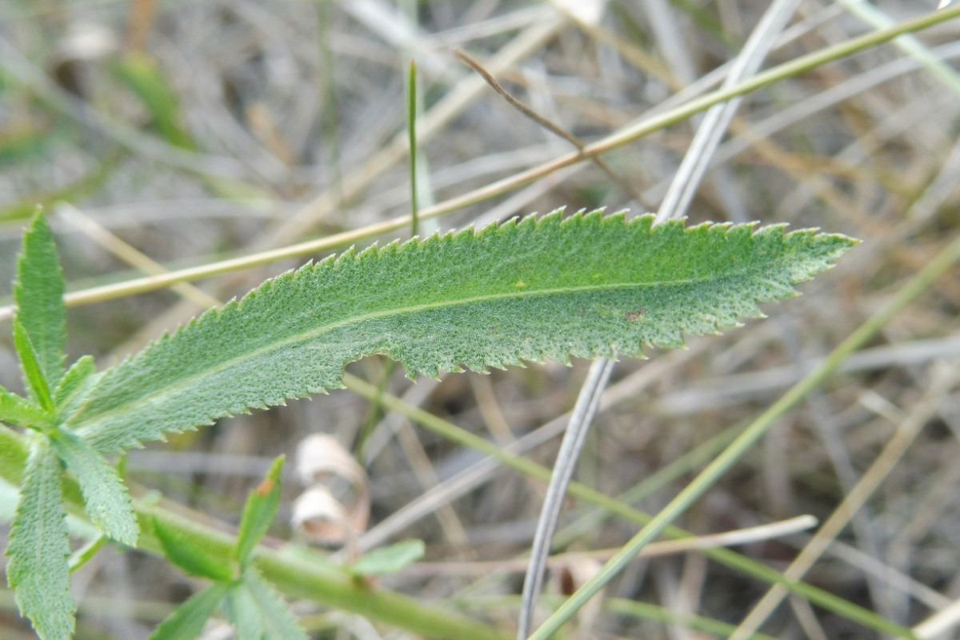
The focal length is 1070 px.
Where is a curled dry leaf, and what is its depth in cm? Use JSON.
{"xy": [322, 495], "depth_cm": 9.5}
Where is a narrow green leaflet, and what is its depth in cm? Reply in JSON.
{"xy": [454, 310], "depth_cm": 7.0}
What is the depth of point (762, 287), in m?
0.066
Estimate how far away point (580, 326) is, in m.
0.068
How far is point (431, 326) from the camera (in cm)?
7.0
